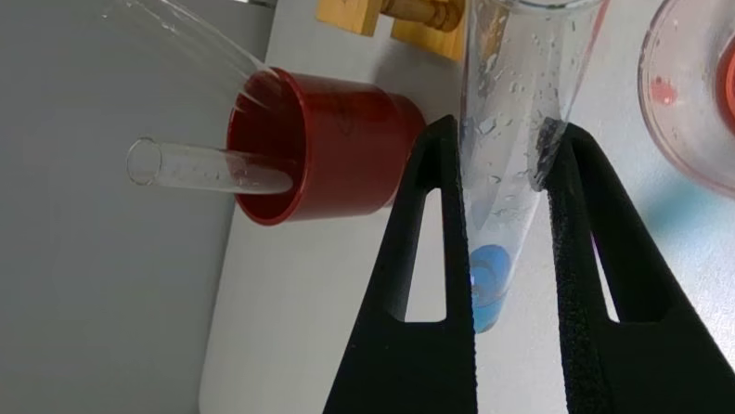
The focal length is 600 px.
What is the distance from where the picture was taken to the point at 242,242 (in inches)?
20.72

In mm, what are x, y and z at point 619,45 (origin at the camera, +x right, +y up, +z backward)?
(115, 73, -255)

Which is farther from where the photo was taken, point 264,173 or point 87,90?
point 87,90

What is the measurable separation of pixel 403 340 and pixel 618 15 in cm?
23.0

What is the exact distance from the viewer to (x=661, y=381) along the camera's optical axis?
2.76 inches

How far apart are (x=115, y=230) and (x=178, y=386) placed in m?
0.18

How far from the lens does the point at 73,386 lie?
1.724 feet

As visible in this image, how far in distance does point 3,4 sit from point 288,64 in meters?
0.18

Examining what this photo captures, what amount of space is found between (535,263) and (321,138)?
123 mm

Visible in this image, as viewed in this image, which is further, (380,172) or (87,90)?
(87,90)

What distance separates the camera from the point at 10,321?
474mm

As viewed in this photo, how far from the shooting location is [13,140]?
421mm

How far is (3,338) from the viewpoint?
0.48 m

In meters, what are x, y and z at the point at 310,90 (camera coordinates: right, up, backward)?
(-0.027, 0.058, -0.299)

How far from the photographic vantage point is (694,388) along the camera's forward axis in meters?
0.07

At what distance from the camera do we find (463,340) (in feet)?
0.27

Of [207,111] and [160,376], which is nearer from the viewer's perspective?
[207,111]

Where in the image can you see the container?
(678, 107)

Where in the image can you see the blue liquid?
(485, 280)
